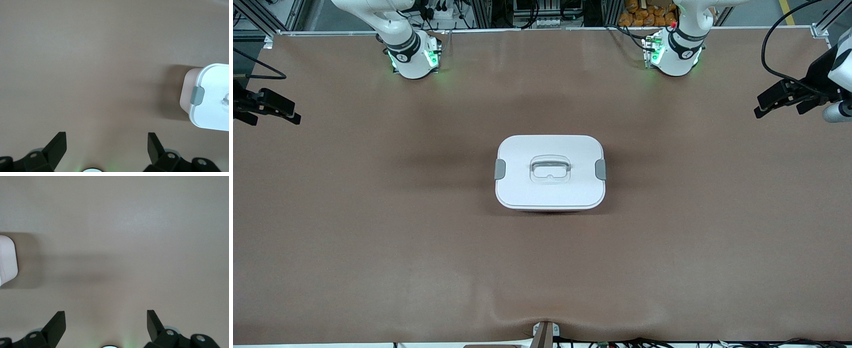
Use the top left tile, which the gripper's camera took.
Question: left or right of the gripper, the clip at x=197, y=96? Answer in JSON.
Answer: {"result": "right"}

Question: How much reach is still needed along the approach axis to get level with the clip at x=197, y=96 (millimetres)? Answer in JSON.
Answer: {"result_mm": 315}

